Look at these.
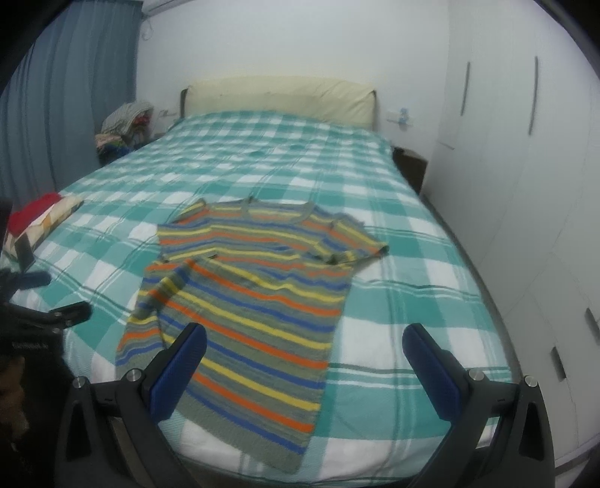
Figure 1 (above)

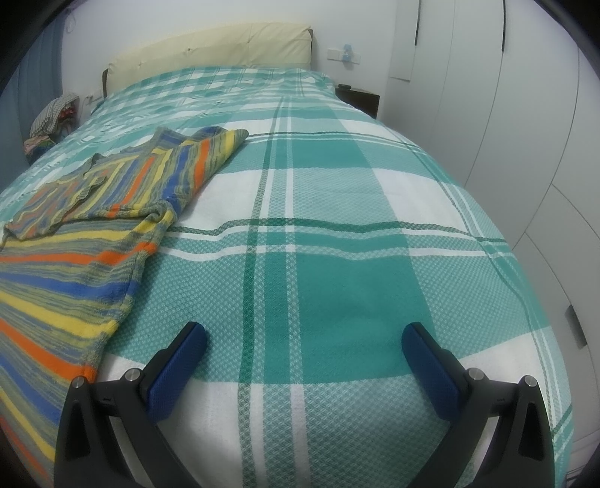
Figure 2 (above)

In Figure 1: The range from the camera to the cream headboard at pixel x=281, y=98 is 56.3 in.
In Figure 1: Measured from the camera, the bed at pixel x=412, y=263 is 16.5 in away.
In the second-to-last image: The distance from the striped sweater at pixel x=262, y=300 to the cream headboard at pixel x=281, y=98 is 65.9 in.
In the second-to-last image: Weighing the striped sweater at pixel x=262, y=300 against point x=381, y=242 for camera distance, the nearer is the striped sweater at pixel x=262, y=300.
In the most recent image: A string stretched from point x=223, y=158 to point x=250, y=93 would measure 26.6 in.
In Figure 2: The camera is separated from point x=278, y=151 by 8.5 in.
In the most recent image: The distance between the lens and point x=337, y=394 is 3.0 in.
